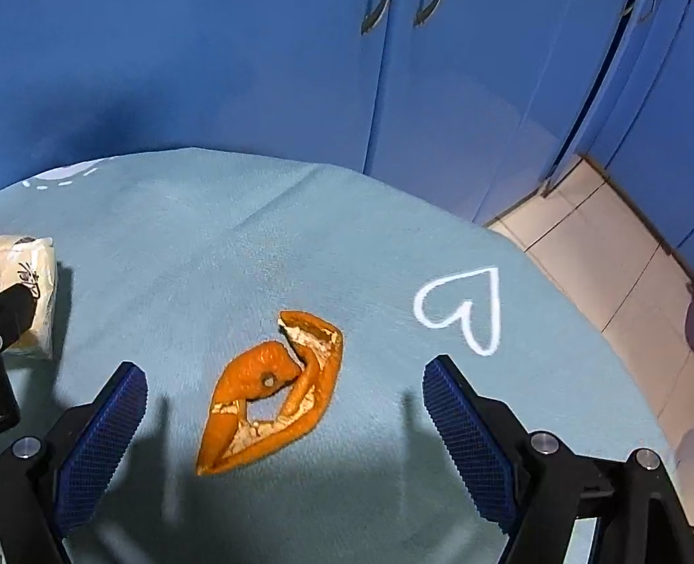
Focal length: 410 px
[request] In this picture, how far from the camera is the point at x=202, y=538 in centimeters? Tell me briefly.
[reply] That's 11.3 centimetres.
[request] In this picture, how far from the camera is the point at x=53, y=552 in centimeters? Tell me briefly.
[reply] That's 4.0 centimetres.
[request] In this picture, how far from the camera is the point at x=385, y=72 in centimeters? Tell me briefly.
[reply] That's 34.9 centimetres.
[request] In this picture, how far from the camera is the point at x=200, y=535 in centimeters? Tell me briefly.
[reply] That's 11.3 centimetres.
